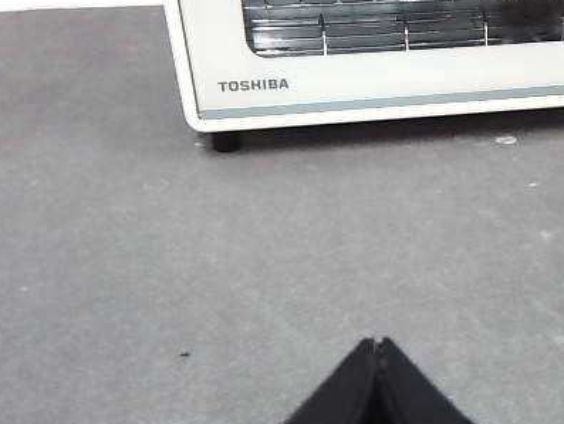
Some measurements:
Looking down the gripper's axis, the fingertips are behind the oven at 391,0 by 0.296 m.
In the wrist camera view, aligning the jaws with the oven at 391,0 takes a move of 0.008 m right and 0.064 m up.
